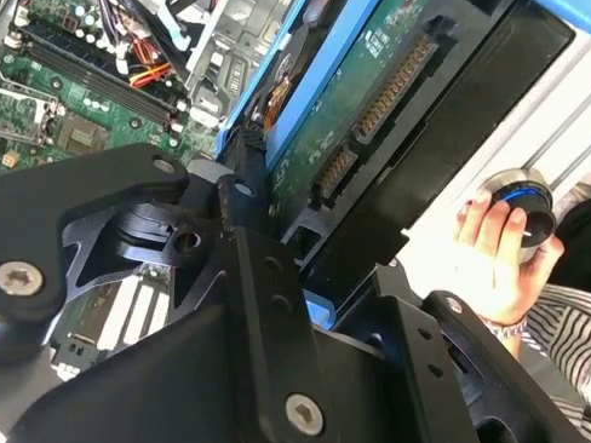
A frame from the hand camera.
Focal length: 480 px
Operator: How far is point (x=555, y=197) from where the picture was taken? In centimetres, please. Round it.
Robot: approx. 51 centimetres
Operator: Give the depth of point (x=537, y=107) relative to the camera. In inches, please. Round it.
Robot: approx. 18 inches
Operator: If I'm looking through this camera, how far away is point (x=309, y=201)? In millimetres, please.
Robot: approx. 116 millimetres
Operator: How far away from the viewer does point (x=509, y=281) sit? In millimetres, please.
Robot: approx. 468 millimetres
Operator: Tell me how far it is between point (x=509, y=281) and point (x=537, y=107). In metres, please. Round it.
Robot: approx. 0.16 metres
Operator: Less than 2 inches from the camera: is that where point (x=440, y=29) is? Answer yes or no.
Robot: no
